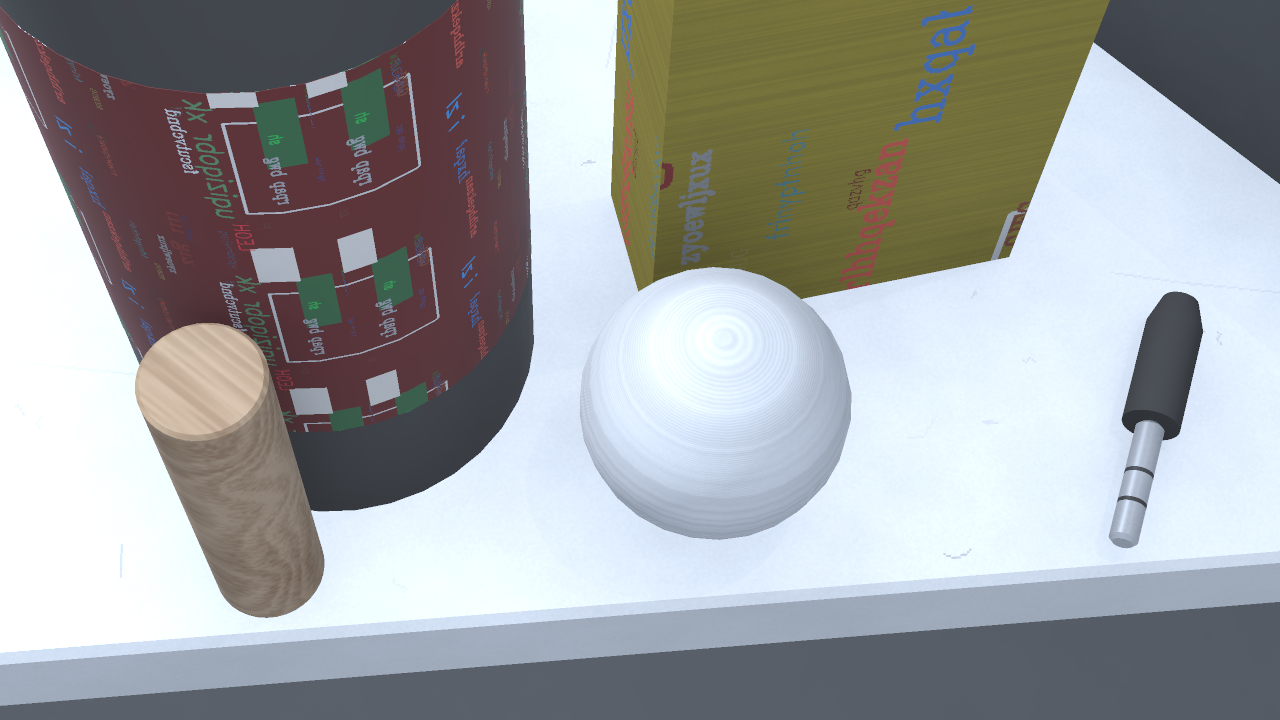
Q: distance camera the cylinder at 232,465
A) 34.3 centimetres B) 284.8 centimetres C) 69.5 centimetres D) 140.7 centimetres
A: A
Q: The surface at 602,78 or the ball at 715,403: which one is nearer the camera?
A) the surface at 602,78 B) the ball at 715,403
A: B
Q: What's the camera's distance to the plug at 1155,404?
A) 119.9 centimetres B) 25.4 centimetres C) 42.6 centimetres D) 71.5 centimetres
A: C
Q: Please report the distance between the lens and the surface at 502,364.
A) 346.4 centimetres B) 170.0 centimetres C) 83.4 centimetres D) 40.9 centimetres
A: D
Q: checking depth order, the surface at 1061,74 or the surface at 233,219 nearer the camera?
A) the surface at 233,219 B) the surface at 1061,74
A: A
